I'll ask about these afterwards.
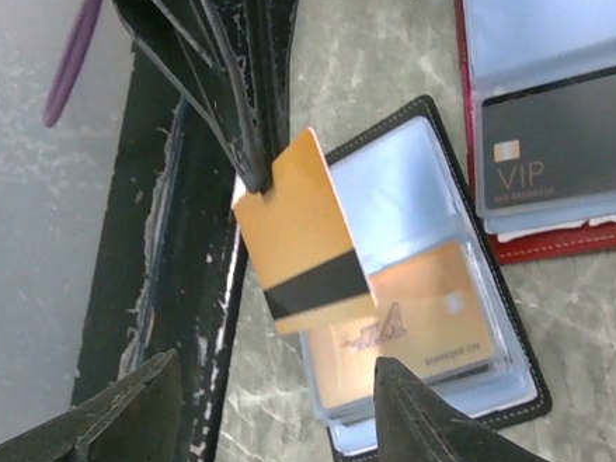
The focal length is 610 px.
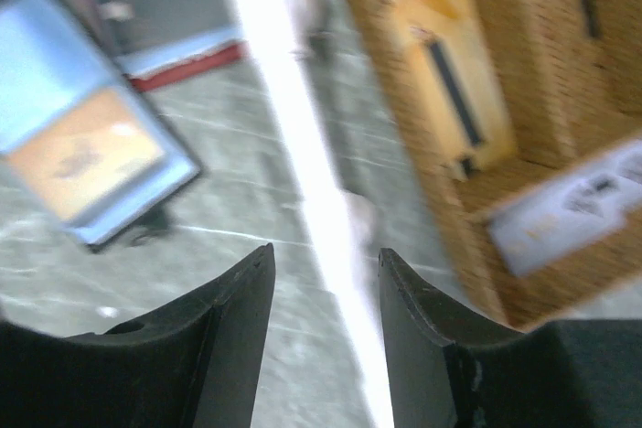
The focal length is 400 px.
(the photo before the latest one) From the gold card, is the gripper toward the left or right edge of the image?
left
